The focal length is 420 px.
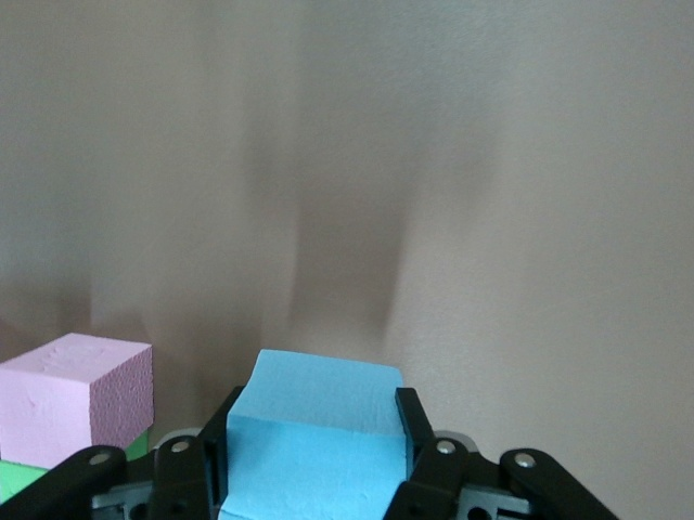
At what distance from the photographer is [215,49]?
0.247 metres

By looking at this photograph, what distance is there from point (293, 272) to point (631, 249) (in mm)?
198

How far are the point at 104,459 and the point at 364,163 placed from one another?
0.193 meters

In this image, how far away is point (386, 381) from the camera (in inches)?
6.25

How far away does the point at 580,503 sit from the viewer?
91mm

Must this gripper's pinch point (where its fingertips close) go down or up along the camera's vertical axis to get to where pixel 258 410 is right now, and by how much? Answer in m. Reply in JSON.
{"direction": "up", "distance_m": 0.018}

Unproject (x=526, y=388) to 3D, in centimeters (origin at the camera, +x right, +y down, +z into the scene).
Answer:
(10.9, 7.6, 25.8)

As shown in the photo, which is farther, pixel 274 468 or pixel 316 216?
pixel 316 216

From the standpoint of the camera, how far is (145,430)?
30.0 centimetres

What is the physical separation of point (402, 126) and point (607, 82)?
11.1 centimetres

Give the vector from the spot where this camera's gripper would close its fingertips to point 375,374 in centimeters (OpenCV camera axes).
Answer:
(2.0, -1.9, 0.0)

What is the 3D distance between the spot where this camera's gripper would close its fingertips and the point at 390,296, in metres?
0.110

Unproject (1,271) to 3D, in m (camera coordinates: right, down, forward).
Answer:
(-0.247, 0.005, 0.295)

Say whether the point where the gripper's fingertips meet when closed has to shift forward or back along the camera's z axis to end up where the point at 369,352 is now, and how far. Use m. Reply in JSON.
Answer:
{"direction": "forward", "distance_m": 0.104}

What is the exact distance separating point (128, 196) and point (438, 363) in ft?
0.742

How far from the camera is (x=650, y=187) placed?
229 mm

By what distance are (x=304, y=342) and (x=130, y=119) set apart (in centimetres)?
17.9

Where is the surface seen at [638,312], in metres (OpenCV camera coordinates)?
(0.167, 0.028, 0.241)

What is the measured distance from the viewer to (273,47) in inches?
9.56

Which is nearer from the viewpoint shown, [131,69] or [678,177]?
[678,177]

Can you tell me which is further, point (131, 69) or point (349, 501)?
point (131, 69)

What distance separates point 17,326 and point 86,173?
0.128 metres

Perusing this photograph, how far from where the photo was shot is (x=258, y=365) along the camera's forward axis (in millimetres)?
159

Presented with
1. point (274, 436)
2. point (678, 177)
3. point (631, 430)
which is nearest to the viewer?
point (274, 436)

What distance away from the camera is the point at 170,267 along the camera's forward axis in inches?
10.88

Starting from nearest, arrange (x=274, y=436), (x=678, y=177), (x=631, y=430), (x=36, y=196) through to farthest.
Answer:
(x=274, y=436), (x=678, y=177), (x=631, y=430), (x=36, y=196)

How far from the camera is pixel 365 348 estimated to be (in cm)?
26.8
